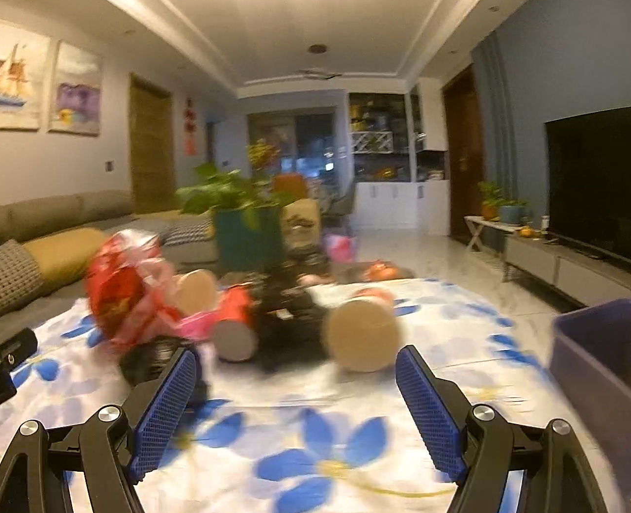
[request] How much distance separates the camera from the point @ 237,322? Roughly is fine.
[reply] 28 cm
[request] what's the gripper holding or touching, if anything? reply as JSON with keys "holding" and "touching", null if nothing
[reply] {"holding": null, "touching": null}
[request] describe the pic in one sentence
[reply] A gripper with two blue-padded fingers faces a cluttered table with a blue-flowered cloth, with a living room with a sofa and TV behind it.
[request] Give the depth of the surface at 275,134 relative to the camera. Roughly is fine.
[reply] 481 cm
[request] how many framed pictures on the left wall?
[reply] two pictures
